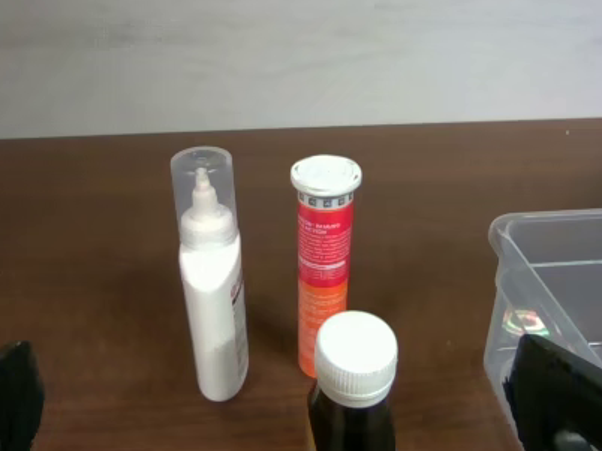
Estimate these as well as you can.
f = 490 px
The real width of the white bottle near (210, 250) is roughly 2.9 centimetres.
